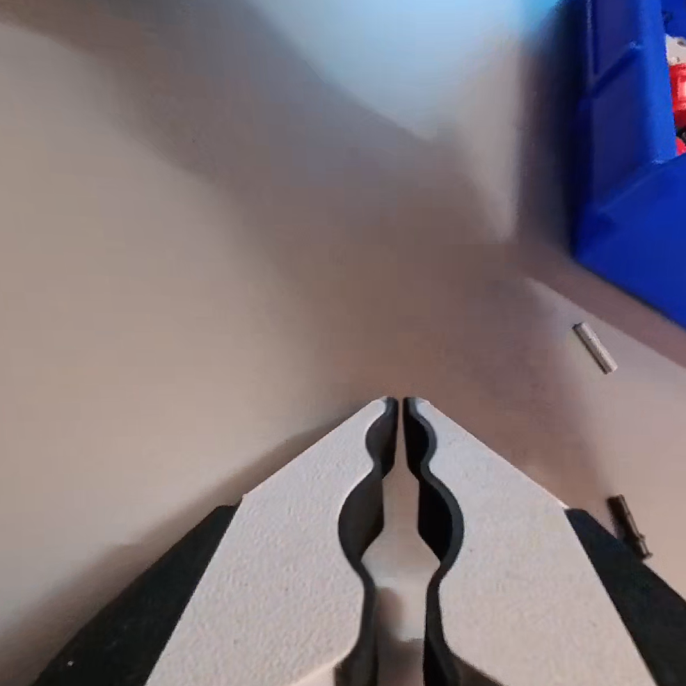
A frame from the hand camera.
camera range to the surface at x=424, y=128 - 22.4 centimeters
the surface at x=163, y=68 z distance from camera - 17.8 centimeters
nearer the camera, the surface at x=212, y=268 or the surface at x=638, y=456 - the surface at x=212, y=268
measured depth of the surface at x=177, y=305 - 14.7 centimeters
